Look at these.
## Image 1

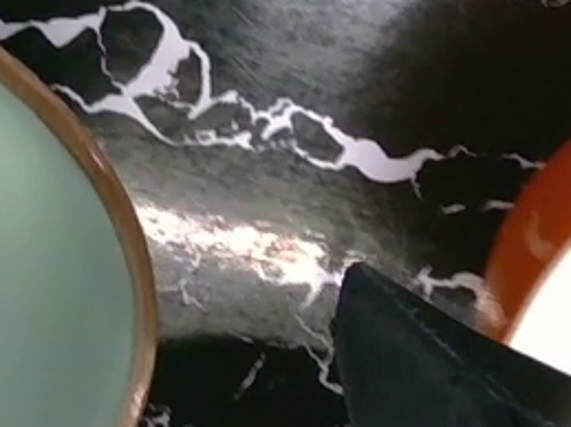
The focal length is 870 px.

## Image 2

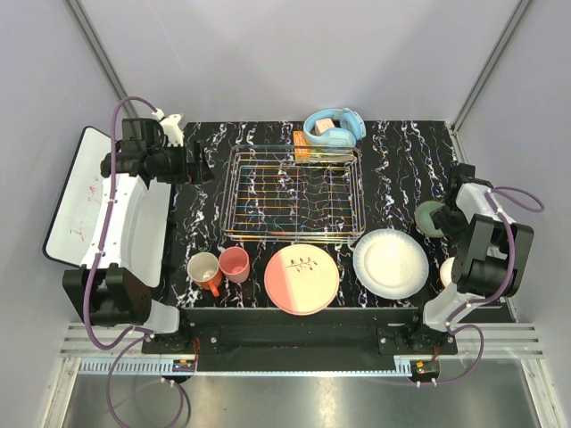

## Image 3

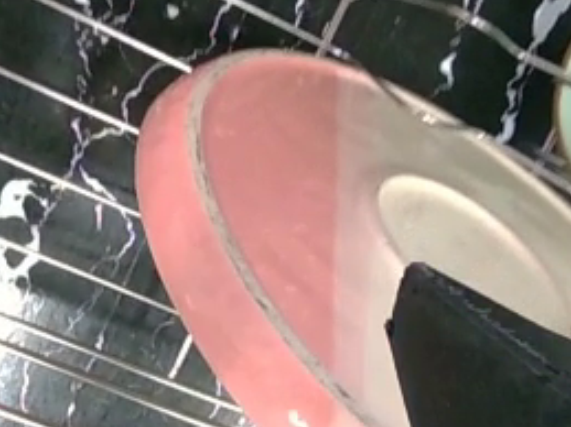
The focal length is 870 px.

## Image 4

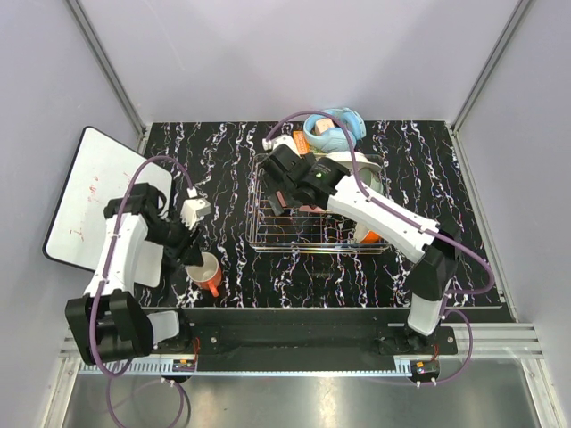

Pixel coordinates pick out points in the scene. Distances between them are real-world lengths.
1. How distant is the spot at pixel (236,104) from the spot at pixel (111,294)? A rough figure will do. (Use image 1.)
The Euclidean distance from the spot at pixel (111,294) to the spot at pixel (236,104) measures 0.06 m.
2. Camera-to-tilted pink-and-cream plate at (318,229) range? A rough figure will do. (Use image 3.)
The image puts the tilted pink-and-cream plate at (318,229) at a depth of 0.23 m.
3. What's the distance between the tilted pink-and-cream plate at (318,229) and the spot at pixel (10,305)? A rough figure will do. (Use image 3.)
In the real scene, the tilted pink-and-cream plate at (318,229) and the spot at pixel (10,305) are separated by 0.17 m, point to point.
